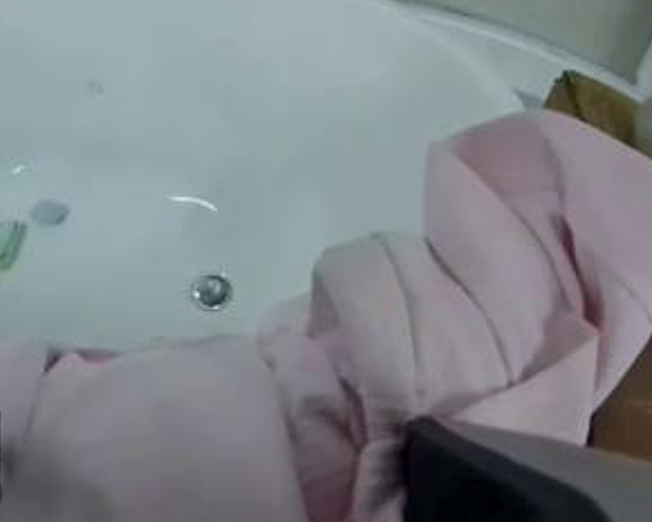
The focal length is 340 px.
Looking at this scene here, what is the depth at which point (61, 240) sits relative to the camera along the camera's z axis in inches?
21.49

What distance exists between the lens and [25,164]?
22.44 inches

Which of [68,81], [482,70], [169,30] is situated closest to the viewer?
[482,70]

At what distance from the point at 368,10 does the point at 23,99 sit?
0.691 m

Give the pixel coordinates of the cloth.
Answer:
(182, 478)

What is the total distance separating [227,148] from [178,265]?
0.763 feet

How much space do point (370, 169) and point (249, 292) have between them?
11.72 inches

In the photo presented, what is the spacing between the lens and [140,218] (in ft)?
1.954

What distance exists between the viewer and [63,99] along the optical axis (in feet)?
1.615

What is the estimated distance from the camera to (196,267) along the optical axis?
1.927 ft

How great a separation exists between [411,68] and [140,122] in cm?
46.5

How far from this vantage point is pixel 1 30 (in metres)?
0.368

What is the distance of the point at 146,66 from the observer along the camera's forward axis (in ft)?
1.490

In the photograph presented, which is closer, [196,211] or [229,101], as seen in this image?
[229,101]

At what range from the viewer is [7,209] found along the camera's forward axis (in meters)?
0.532

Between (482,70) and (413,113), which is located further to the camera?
(413,113)

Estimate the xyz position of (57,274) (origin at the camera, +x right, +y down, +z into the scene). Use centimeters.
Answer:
(-51.8, 3.0, 52.1)

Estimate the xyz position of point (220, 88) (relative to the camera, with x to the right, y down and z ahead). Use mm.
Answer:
(-146, -269, 473)
